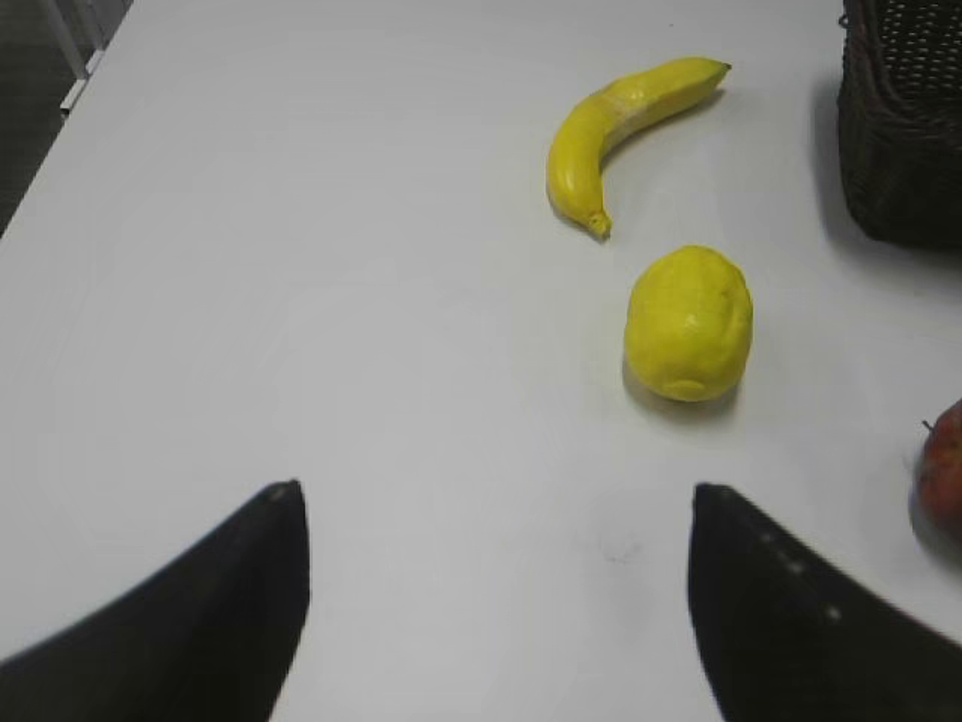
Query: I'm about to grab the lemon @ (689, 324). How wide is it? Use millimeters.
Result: 56 millimeters
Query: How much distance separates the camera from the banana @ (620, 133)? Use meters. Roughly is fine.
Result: 0.48 meters
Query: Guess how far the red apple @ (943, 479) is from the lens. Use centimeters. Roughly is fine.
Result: 30 centimeters
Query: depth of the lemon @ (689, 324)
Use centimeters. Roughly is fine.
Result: 33 centimeters
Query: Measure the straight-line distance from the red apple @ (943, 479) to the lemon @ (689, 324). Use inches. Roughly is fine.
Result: 5 inches
